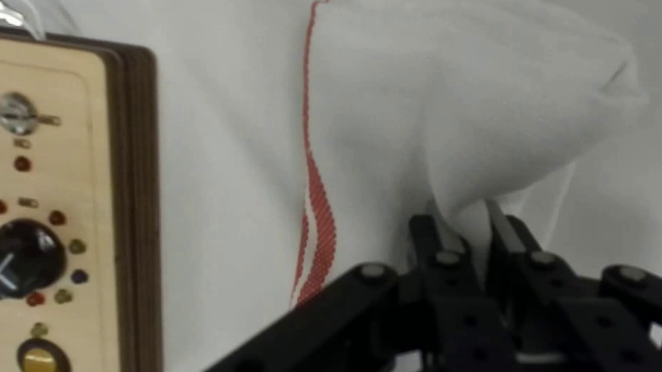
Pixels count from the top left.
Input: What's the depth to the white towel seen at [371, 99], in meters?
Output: approx. 0.161 meters
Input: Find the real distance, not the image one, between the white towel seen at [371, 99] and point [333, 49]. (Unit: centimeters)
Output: approx. 1.9 centimeters
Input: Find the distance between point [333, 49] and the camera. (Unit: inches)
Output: approx. 6.3 inches
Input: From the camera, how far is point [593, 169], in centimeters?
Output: approx. 17.9 centimeters
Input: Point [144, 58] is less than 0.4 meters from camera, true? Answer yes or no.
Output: yes
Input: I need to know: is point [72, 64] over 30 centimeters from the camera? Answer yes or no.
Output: no
